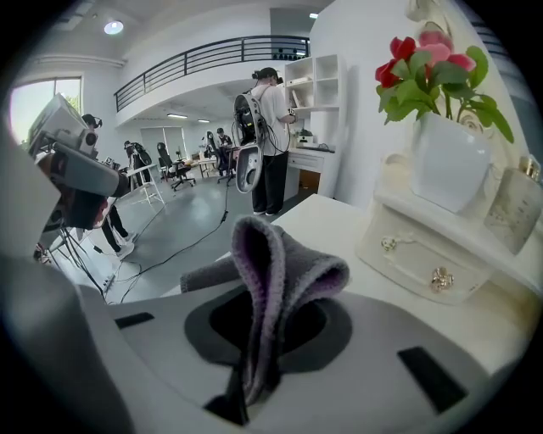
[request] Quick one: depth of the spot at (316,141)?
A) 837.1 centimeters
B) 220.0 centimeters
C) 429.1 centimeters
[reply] B
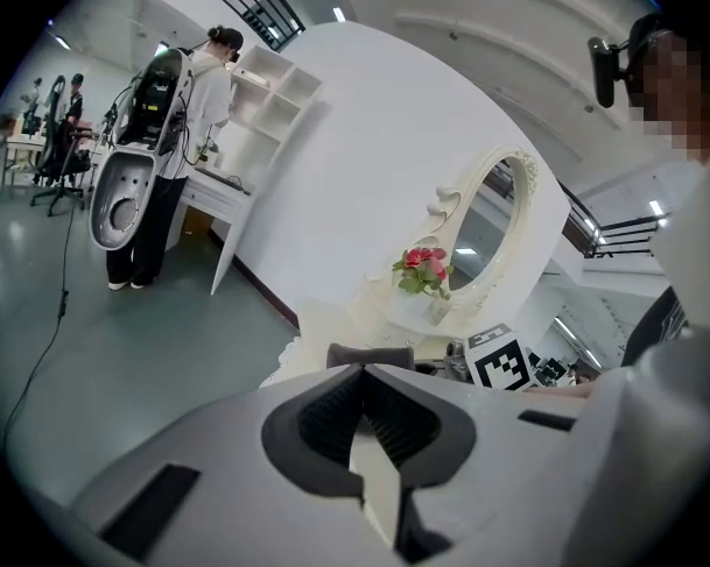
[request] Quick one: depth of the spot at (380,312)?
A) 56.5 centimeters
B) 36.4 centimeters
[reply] B
